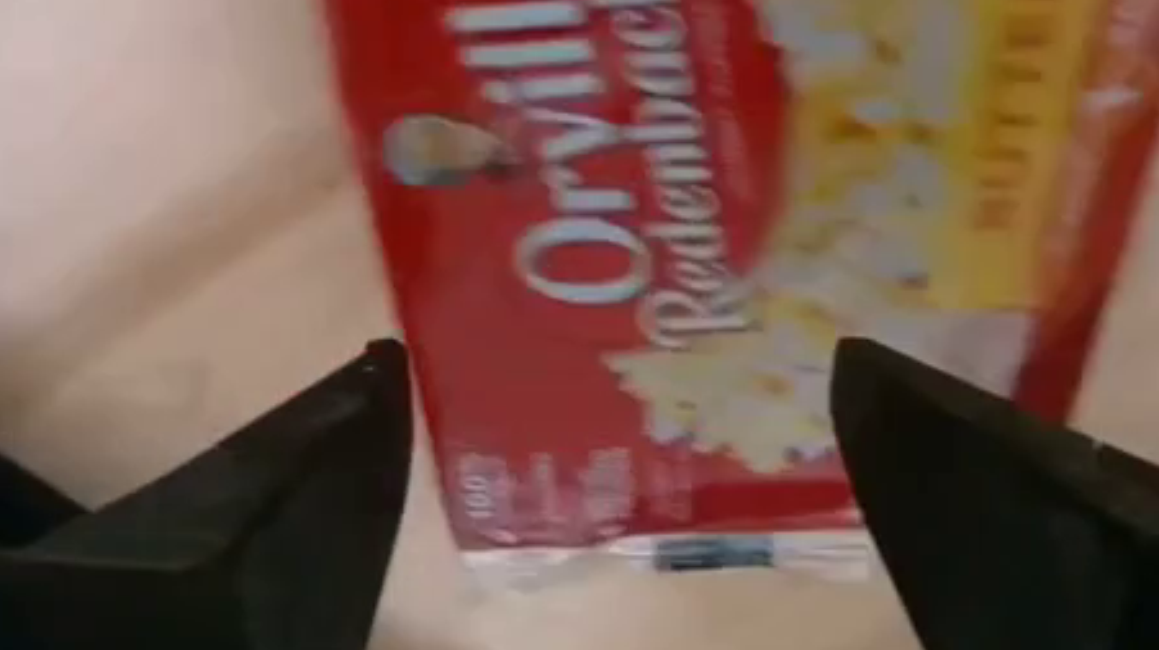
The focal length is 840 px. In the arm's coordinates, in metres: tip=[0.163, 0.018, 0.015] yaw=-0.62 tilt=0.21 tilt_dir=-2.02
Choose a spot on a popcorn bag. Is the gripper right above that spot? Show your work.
Popcorn bag: pixel (767, 16)
Spot straight below the gripper: (622, 338)
Offset right in the image ≈ 0.015 m
Offset up in the image ≈ 0.045 m
Image right, in the arm's axes = (cos(yaw), sin(yaw)) = (cos(-0.62), sin(-0.62)) = (0.814, -0.581)
Image up, in the arm's axes = (-sin(yaw), cos(yaw)) = (0.581, 0.814)
Move = offset right × image right + offset up × image up = 0.015 × (0.814, -0.581) + 0.045 × (0.581, 0.814) = (0.038, 0.028) m
Target = tip + move = (0.163, 0.018) + (0.038, 0.028) = (0.201, 0.046) m
Distance to move = √(0.038² + 0.028²) = 0.047 m
Lined up (within 0.02 m)? 0.047 ≥ 0.02, so no
